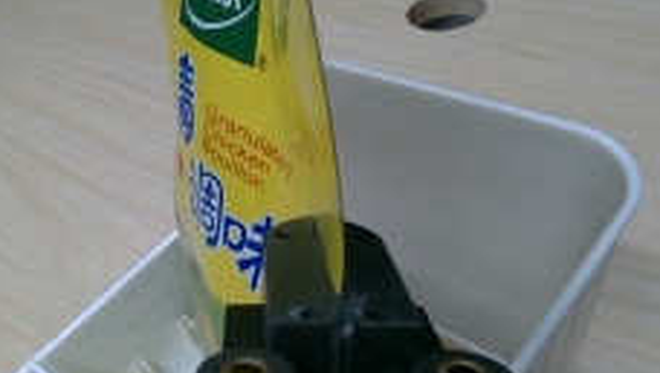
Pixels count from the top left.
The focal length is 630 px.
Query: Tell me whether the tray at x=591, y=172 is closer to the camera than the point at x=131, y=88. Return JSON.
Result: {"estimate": true}
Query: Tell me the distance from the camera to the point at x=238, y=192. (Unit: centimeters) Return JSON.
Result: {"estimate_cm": 11.7}
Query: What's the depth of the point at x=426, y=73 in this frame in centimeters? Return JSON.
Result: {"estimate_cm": 37.9}
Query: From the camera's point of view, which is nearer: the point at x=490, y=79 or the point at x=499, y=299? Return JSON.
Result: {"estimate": "point at x=499, y=299"}
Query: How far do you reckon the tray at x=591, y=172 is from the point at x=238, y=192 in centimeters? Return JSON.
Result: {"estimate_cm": 11.6}
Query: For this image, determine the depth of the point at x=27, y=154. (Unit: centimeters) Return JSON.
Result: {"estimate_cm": 39.2}
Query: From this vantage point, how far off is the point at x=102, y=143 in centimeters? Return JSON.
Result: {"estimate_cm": 38.5}
